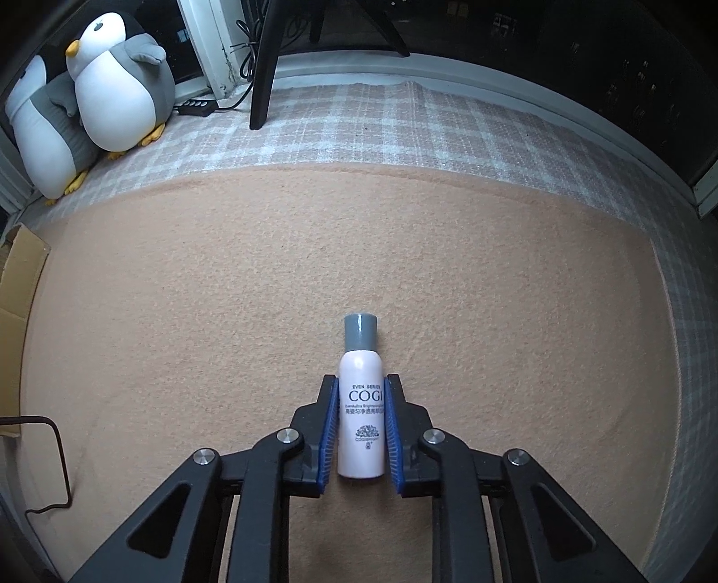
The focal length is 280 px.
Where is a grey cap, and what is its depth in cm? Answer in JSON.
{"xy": [361, 333], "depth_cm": 12.2}
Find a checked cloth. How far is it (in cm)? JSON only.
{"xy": [403, 131], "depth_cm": 19.0}
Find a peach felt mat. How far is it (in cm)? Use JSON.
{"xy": [224, 279], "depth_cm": 14.7}
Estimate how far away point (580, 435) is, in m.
0.113
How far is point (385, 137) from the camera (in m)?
0.186
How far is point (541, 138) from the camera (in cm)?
19.7
